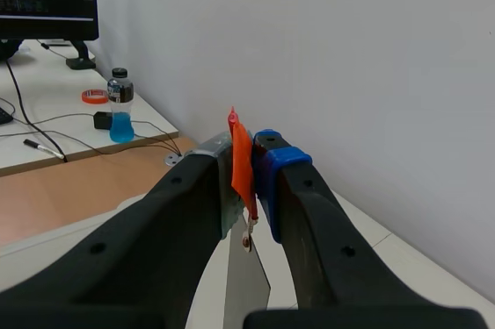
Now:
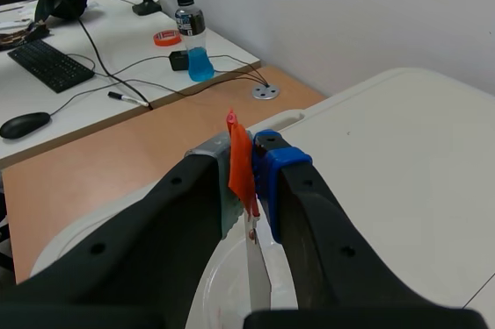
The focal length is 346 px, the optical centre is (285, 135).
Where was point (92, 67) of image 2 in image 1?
[12, 113]
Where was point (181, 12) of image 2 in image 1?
[114, 82]
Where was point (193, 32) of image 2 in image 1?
[121, 100]
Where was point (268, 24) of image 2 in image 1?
[190, 103]
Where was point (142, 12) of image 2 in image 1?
[75, 67]
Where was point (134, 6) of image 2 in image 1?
[67, 60]
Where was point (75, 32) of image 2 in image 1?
out of view
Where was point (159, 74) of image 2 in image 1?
[80, 129]
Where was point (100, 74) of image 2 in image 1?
[19, 120]
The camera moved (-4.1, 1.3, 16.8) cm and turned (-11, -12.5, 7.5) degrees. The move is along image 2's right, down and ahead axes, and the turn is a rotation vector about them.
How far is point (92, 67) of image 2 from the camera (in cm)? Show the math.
Match in image 1: (12, 113)
Lens distortion: too large to triangulate
Depth by eye ≈ 101.4 cm
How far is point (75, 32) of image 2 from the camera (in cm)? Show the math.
Match in image 1: out of view, so can't triangulate
Depth by eye ≈ 123.4 cm
